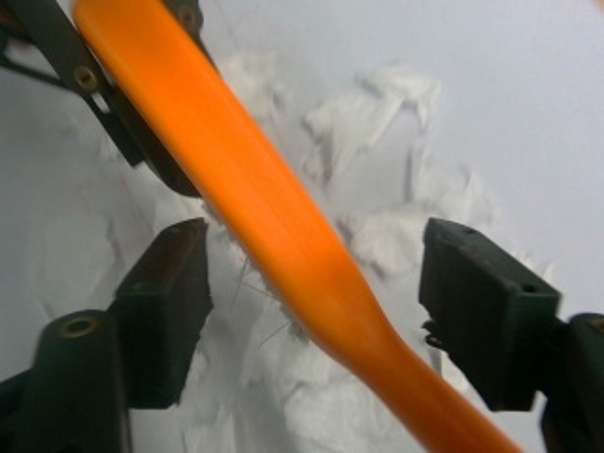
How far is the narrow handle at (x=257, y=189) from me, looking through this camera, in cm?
8.1 cm.
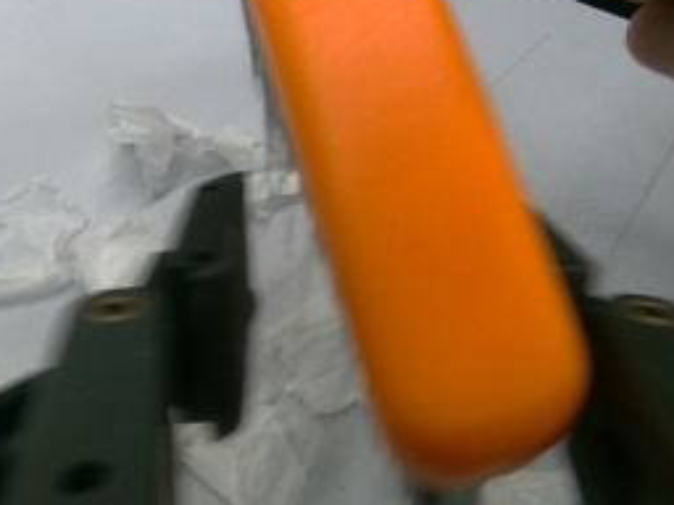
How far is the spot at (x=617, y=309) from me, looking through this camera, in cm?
8.5 cm.
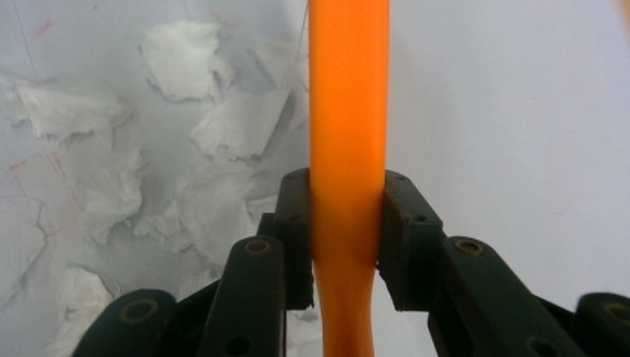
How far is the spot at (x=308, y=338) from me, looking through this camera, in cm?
19.0 cm.
